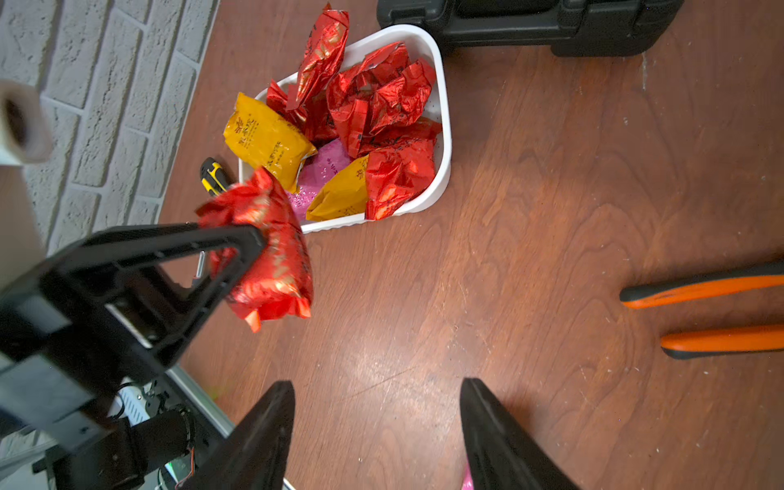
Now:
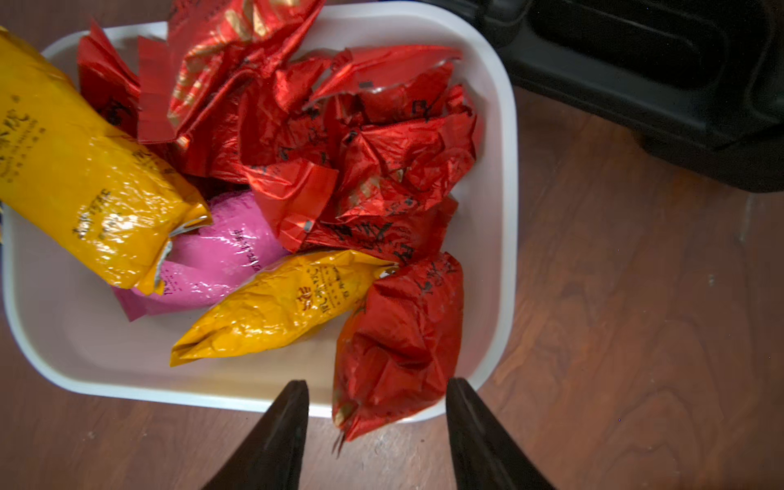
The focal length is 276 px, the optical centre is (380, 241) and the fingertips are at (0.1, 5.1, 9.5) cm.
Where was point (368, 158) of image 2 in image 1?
[380, 101]
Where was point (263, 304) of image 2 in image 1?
[338, 184]
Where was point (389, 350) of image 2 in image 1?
[386, 178]
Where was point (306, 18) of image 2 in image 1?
[342, 43]
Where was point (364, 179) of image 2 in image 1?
[379, 111]
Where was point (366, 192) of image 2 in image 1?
[381, 116]
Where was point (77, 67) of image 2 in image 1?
[266, 99]
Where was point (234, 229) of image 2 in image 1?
[327, 158]
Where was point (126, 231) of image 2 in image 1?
[286, 158]
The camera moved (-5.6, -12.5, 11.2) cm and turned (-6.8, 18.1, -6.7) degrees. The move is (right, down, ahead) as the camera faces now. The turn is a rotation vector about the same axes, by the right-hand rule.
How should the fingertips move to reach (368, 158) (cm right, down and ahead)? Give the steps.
In image 1: (380, 101)
Lens distortion: small, but non-square pixels can throw off triangulation
Estimated depth ≈ 12.8 cm
Right of the camera ≈ -0.5 cm
Down from the camera ≈ -3.6 cm
Offset = (right, down, depth) − fingertips = (-0.5, -3.6, 12.8) − (0.1, 5.1, 9.5) = (-0.6, -8.7, 3.3) cm
Between the fingers? no
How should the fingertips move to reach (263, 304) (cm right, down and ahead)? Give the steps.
In image 1: (338, 184)
Lens distortion: small
Corrected for the turn = (338, 184) rotated by (6.8, -18.1, 6.7) degrees = (248, 130)
Parallax in y = 130 − 304 = -174 px
Pixels from centre = 130 − 241 = -111 px
Depth = (focal length × move down − pixels from centre × move ahead) / parallax = (276 × (-12.5) − (-111) × 11.2) / (-174) = (-3450 − (-1243.2)) / (-174) = -2206.8 / (-174) = 12.7 cm
Right of the camera ≈ -5.4 cm
Down from the camera ≈ 2.7 cm
Offset = (right, down, depth) − fingertips = (-5.4, 2.7, 12.7) − (0.1, 5.1, 9.5) = (-5.5, -2.4, 3.2) cm
Between the fingers? no
